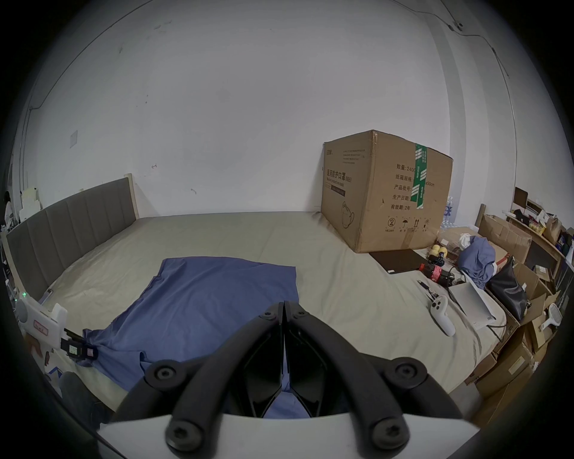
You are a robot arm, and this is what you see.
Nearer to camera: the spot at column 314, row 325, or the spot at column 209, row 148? spot at column 314, row 325
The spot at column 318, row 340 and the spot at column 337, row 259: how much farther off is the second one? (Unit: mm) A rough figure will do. 563
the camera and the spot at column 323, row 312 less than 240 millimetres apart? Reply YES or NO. NO
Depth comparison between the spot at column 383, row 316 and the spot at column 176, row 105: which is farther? spot at column 176, row 105
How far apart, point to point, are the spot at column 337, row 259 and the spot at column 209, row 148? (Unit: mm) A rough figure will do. 1034
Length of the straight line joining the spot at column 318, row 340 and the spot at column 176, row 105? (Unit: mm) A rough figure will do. 1431
